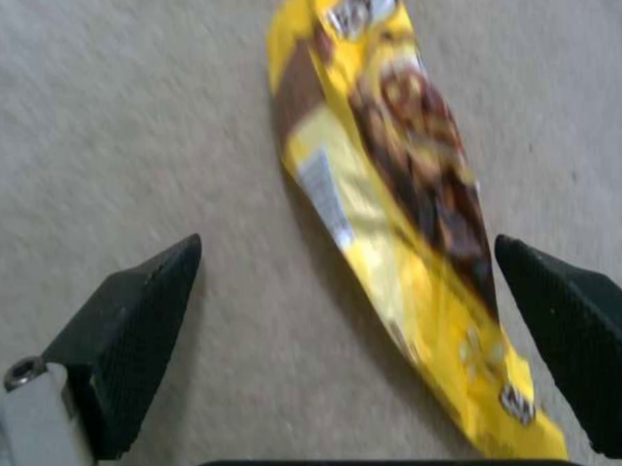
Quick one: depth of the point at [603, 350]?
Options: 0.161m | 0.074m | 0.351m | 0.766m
0.074m
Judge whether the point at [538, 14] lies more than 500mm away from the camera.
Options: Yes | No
No
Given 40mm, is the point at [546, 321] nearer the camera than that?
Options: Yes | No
No
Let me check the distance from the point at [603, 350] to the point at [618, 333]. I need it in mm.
5mm.
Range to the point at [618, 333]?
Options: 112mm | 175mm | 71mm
71mm
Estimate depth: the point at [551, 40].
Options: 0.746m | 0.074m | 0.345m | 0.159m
0.345m
